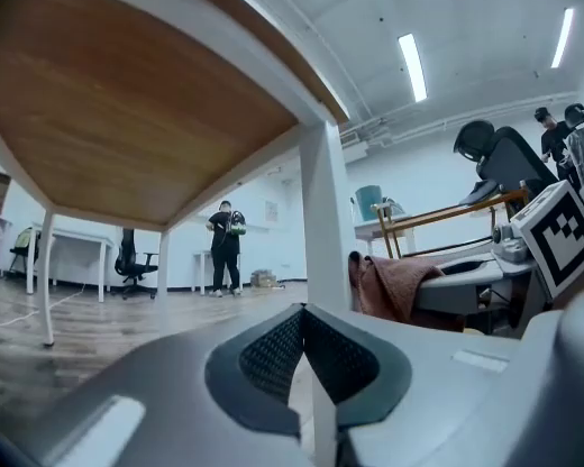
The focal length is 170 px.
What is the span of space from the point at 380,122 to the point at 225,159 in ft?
11.199

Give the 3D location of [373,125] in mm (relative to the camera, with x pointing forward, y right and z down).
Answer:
(2919, 1694, -2275)

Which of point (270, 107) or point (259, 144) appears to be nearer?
point (270, 107)

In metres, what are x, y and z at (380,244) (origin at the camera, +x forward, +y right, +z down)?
(3.391, 1.903, 0.250)

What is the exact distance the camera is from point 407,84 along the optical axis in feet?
7.061

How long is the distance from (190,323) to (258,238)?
10.251ft

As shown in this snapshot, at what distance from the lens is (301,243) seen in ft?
15.386

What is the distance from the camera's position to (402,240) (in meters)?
3.070

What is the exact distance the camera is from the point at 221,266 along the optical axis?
8.719 feet

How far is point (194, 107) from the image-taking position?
0.219m

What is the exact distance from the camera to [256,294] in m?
2.725

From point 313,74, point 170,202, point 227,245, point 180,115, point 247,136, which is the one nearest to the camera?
point 313,74

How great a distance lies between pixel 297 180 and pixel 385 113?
3.119 metres

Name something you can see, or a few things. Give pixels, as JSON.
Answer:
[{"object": "worktop", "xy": [134, 107]}]

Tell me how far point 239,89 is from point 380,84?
3759 millimetres

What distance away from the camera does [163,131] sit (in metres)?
0.260

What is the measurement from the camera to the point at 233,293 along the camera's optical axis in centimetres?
276.7

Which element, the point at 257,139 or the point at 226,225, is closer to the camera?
the point at 257,139
